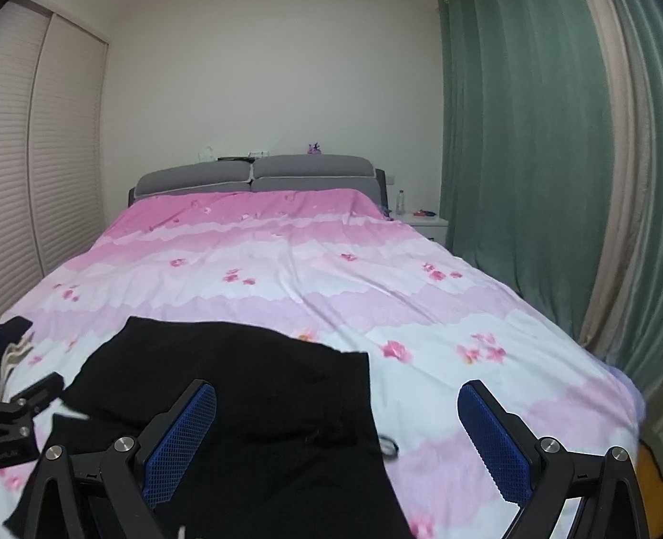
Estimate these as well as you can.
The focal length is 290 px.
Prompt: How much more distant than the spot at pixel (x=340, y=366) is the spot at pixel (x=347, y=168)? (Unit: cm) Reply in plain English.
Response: 158.3 centimeters more distance.

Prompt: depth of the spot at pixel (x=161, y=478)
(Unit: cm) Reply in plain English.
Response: It's about 5.8 centimeters away.

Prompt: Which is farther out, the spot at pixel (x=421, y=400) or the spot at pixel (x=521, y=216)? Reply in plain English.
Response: That's the spot at pixel (x=521, y=216).

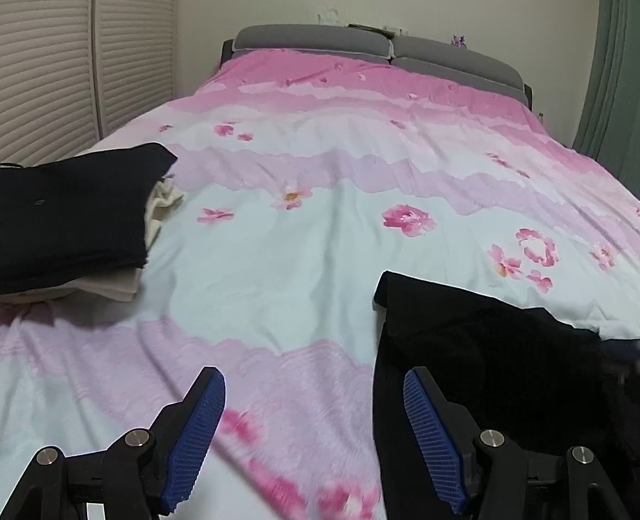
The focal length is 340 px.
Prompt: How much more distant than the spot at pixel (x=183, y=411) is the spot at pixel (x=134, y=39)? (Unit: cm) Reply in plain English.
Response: 122.9 centimeters more distance.

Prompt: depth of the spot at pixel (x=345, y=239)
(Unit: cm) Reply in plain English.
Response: It's about 37.2 centimeters away.

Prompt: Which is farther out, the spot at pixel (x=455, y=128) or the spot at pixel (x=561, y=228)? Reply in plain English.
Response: That's the spot at pixel (x=455, y=128).

